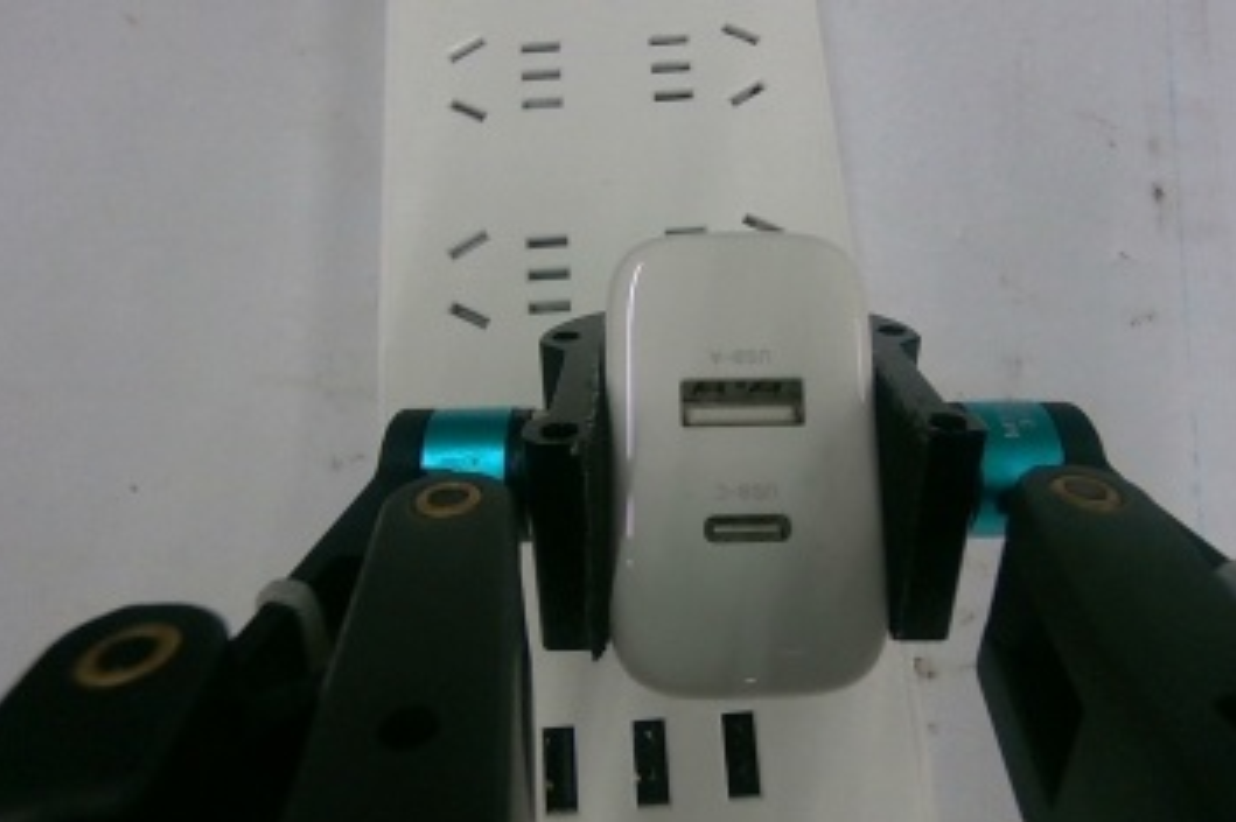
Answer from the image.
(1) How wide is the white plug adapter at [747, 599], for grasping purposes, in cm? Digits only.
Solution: 3.2
